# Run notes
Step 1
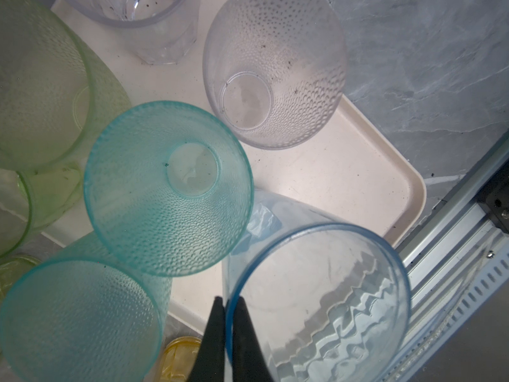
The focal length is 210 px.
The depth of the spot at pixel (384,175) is 251 millimetres.
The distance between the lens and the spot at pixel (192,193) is 211 millimetres.
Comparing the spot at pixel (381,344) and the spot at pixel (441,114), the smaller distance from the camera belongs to the spot at pixel (381,344).
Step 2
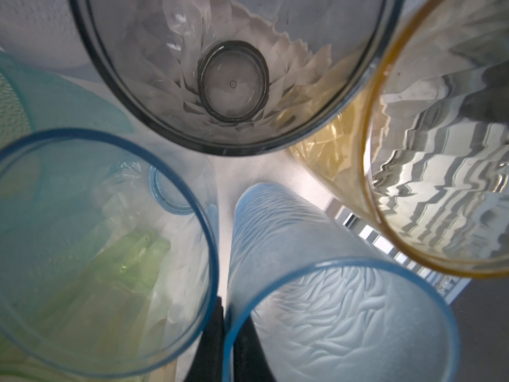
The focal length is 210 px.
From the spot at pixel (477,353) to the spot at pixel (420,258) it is 328 millimetres.
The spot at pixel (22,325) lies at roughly 67 millimetres from the camera.
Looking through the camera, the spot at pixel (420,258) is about 75 millimetres away.
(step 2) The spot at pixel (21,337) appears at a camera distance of 67 millimetres.
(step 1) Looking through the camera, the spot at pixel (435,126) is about 256 millimetres away.
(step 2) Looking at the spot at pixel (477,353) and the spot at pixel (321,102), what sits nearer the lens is the spot at pixel (321,102).
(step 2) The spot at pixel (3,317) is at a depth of 65 millimetres.
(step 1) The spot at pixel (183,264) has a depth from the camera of 106 millimetres.
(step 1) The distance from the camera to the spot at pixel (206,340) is 68 millimetres.
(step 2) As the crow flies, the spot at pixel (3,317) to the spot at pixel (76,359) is 28 millimetres.
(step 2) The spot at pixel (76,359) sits 72 millimetres from the camera.
